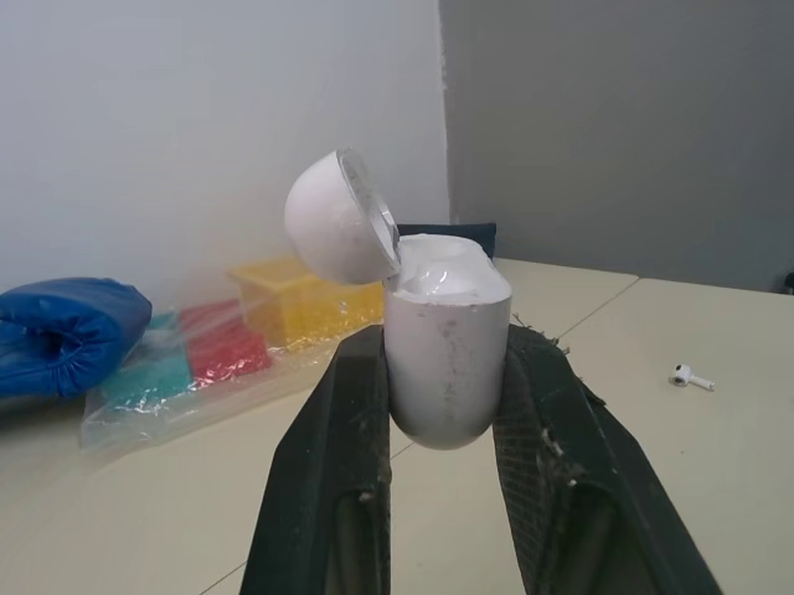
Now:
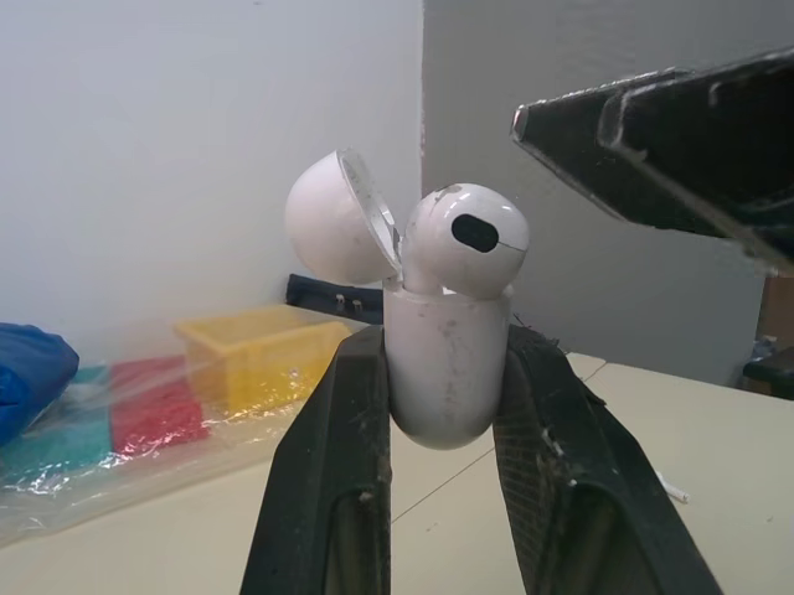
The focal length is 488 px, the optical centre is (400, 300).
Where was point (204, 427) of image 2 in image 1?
[270, 353]
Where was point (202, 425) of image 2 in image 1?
[269, 352]
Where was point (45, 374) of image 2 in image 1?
[130, 317]
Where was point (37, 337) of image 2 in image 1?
[115, 288]
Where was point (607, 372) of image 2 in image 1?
[639, 287]
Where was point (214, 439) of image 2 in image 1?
[280, 363]
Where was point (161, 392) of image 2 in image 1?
[228, 327]
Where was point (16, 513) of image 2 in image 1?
[130, 428]
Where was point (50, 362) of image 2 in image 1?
[131, 307]
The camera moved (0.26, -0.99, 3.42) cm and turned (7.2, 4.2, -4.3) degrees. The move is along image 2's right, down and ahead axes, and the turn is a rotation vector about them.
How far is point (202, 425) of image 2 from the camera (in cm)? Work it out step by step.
Same point in image 1: (269, 352)
Lens distortion: small
Without the rotation = (269, 352) rotated by (-7.2, -4.2, 4.3) degrees = (221, 405)
Disparity in y = 405 − 425 = -20 px
Pixels from centre = 405 − 300 = 105 px
Depth = (focal length × move down − pixels from centre × move ahead) / disparity = (488 × (-0.99) − 105 × 3.42) / (-20) = (-483.12 − 359.1) / (-20) = -842.22 / (-20) = 42.1 cm
